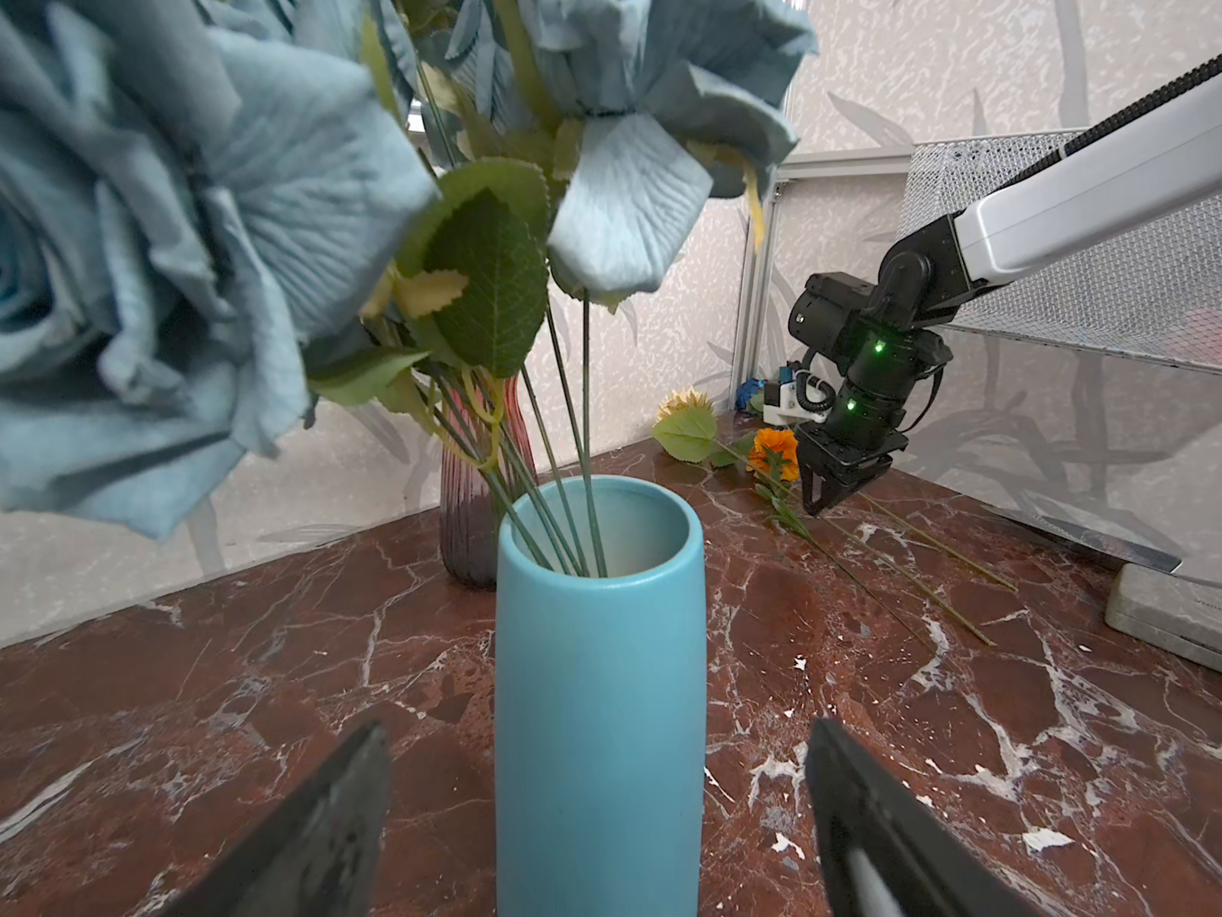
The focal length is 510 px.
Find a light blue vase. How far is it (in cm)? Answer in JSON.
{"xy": [602, 644], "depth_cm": 15.1}
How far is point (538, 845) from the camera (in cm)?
17.5
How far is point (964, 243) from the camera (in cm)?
38.6
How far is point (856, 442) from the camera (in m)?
0.496
